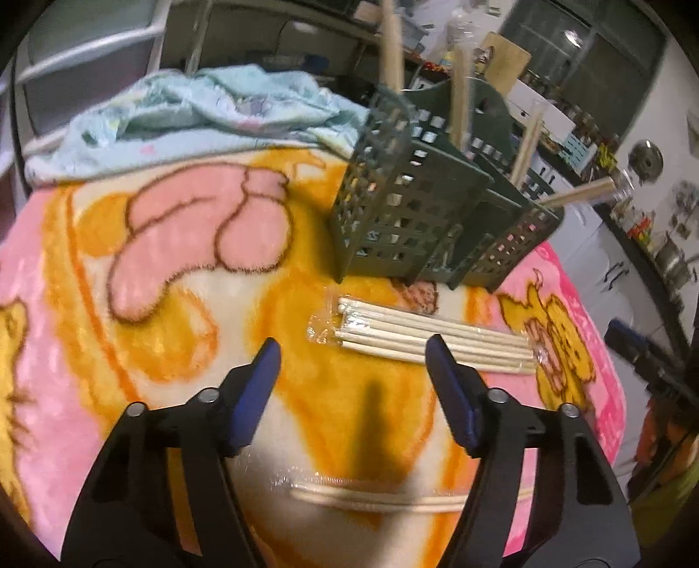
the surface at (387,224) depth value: 0.160 m
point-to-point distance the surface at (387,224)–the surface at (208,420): 0.138 m
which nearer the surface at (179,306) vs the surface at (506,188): the surface at (179,306)
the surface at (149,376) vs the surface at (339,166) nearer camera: the surface at (149,376)
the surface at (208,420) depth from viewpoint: 0.061 m
